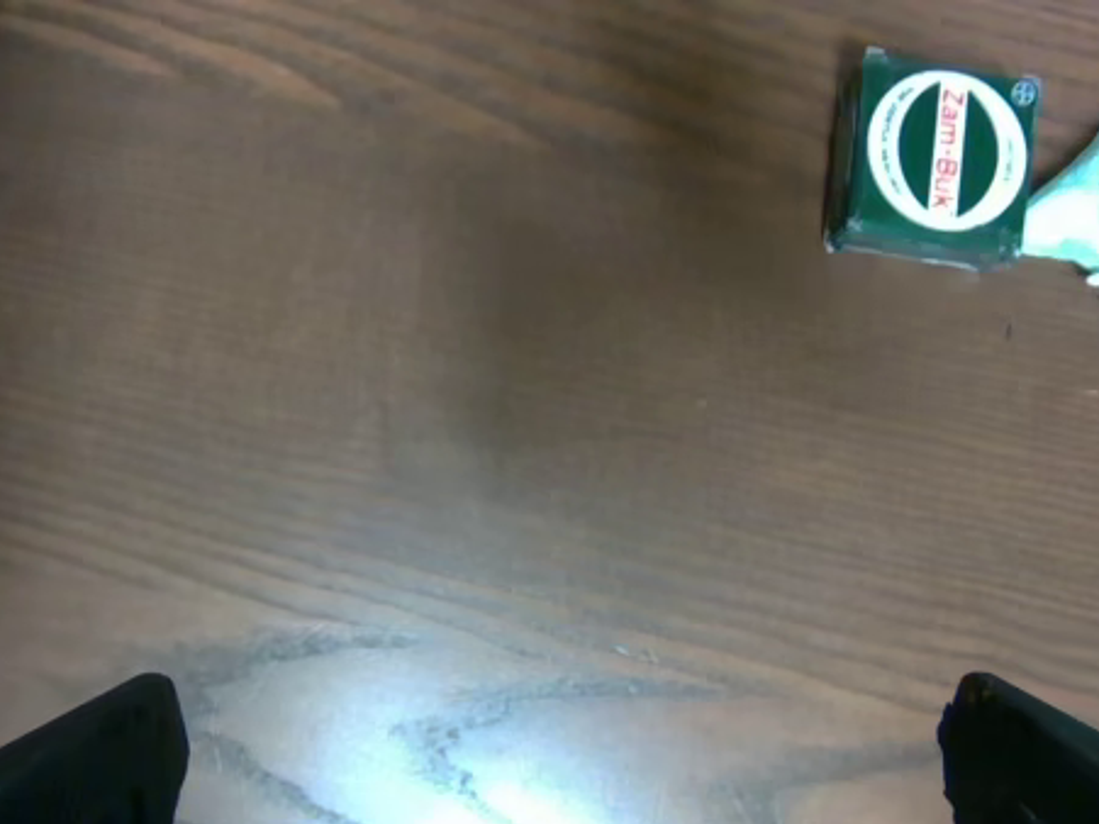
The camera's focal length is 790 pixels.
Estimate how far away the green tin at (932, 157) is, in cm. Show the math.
Real size ≈ 6.4 cm
Edges: (920, 256), (944, 67)
Size in the image = √((944 − 920)² + (256 − 67)²) = 191 px
Depth = focal length × real size / size in the image = 790 × 6.4 / 191 = 26.5 cm
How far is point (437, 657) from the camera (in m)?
0.276
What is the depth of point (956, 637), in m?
0.280
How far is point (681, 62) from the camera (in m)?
0.292
